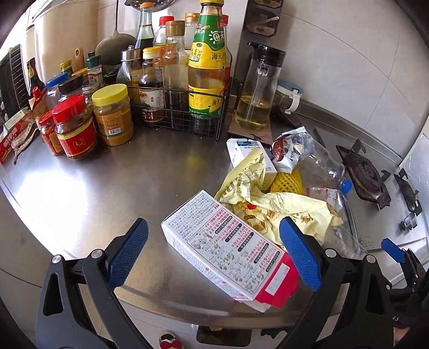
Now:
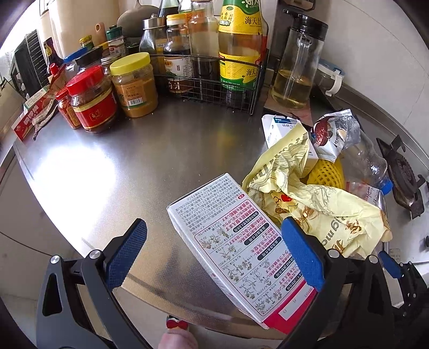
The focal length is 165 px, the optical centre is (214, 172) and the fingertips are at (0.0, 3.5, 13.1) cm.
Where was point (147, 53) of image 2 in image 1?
[124, 85]
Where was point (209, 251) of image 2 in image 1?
[200, 250]
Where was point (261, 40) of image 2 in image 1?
[225, 71]
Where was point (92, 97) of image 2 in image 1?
[76, 126]
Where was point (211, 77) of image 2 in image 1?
[181, 108]
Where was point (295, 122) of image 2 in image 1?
[255, 144]
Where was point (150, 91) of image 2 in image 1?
[127, 121]
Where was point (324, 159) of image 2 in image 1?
[282, 172]
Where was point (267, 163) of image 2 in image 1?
[233, 180]
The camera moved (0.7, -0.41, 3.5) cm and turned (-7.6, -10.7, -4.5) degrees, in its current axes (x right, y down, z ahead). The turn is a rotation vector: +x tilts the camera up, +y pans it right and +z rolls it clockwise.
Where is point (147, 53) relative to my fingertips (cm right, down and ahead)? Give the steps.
In image 1: (124, 85)
Lens distortion: too large to triangulate
Estimated depth ≈ 20.4 cm
Right of the camera ≈ -11.2 cm
Down from the camera ≈ -19.8 cm
From the fingertips = (right, down, depth) − fingertips = (-11.2, -19.8, 20.4) − (0.0, 3.5, 13.1) = (-11.2, -23.3, 7.3) cm
Between the fingers? no
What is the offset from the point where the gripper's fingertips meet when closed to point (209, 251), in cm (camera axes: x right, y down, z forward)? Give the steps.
In image 1: (200, 250)
Lens distortion: small
Corrected for the turn = (200, 250) rotated by (7.6, 10.7, 4.5) degrees = (226, 224)
Parallax in y = 224 − 251 = -27 px
Pixels from centre = 224 − 172 = 52 px
Depth = (focal length × move down − pixels from centre × move ahead) / parallax = (165 × (-0.41) − 52 × 3.5) / (-27) = (-67.65 − 182) / (-27) = -249.65 / (-27) = 9.2 cm
Right of the camera ≈ -0.3 cm
Down from the camera ≈ 4.8 cm
From the fingertips = (right, down, depth) − fingertips = (-0.3, 4.8, 9.2) − (0.0, 3.5, 13.1) = (-0.3, 1.3, -3.9) cm
Between the fingers? maybe
